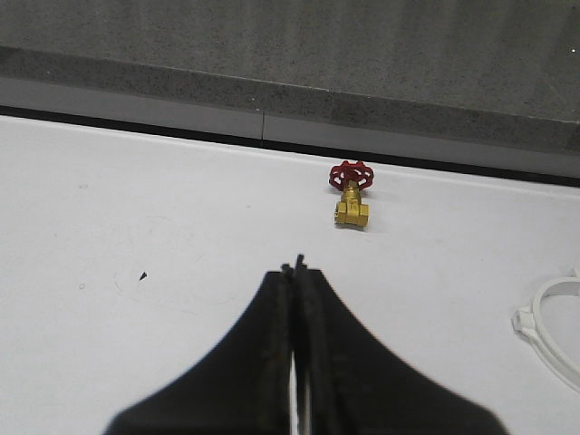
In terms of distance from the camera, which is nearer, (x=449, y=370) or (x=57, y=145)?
(x=449, y=370)

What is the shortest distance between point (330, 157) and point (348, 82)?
103 millimetres

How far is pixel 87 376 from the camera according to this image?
0.34 metres

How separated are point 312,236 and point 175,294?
0.506 feet

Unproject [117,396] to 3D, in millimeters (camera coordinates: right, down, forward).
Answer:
(-127, 145, 327)

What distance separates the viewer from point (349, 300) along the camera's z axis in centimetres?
41.6

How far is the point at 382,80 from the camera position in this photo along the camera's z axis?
22.22 inches

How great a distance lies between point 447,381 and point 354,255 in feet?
0.48

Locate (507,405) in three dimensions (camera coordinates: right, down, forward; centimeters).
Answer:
(17.2, 16.5, 35.4)

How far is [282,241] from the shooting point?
18.30 inches

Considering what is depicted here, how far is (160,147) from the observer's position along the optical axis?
1.870 ft

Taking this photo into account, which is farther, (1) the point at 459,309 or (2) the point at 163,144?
(2) the point at 163,144

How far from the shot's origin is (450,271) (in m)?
0.46

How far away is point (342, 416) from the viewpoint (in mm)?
63

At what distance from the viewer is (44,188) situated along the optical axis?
488 mm

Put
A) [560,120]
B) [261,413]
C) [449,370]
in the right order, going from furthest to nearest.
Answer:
1. [560,120]
2. [449,370]
3. [261,413]

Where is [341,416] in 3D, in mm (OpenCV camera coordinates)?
(7, 31, 64)

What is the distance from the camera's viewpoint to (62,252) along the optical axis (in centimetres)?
42.3

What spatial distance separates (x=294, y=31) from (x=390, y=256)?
1.241 ft

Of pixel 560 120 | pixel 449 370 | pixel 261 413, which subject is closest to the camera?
pixel 261 413

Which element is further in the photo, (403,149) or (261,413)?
(403,149)

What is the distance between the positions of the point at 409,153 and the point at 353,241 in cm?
17.5
